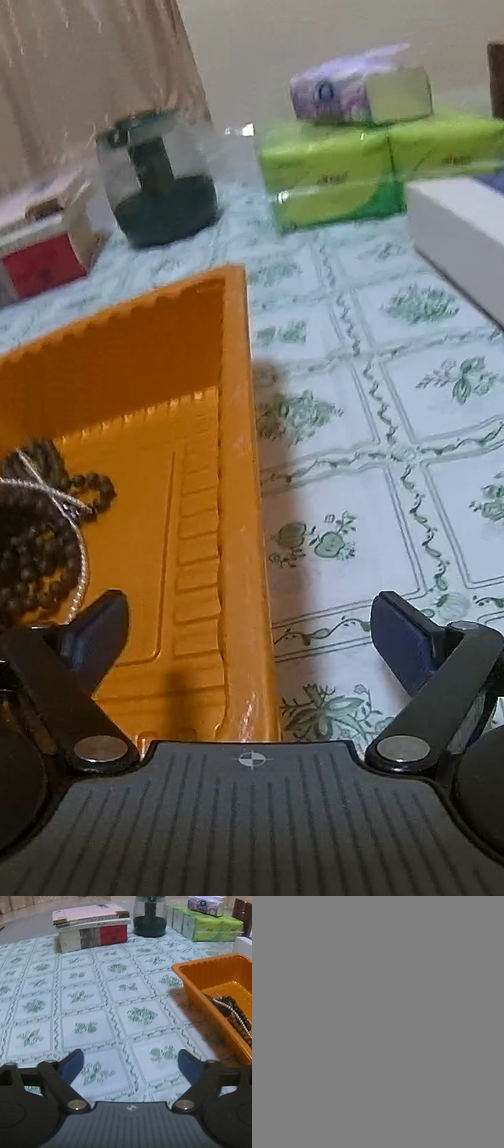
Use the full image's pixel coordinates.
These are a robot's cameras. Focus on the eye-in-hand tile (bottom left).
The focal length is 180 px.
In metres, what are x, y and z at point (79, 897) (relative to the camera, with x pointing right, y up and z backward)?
(-0.503, 1.276, -1.547)

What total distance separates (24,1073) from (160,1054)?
203 mm

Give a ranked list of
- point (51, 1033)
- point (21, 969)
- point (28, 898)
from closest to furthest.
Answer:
point (51, 1033)
point (21, 969)
point (28, 898)

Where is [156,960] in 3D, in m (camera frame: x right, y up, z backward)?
(0.076, 0.154, -0.445)

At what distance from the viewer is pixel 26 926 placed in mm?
755

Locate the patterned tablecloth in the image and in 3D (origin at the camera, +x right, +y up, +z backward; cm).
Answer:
(62, 1004), at (-12.1, 3.3, -33.5)

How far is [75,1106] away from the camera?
61mm

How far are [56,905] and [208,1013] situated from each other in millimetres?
1670

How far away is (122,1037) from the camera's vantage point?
0.921 ft

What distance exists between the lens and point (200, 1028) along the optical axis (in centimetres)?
28.9

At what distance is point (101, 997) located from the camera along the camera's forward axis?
0.35 meters

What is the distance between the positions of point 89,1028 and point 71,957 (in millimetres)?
288

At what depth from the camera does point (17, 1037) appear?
273 millimetres

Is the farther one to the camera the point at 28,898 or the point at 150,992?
the point at 28,898

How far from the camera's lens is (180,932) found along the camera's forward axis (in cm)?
62.3

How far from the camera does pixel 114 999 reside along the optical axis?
0.34m

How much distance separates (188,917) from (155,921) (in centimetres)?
12.4

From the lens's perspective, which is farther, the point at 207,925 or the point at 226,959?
the point at 207,925
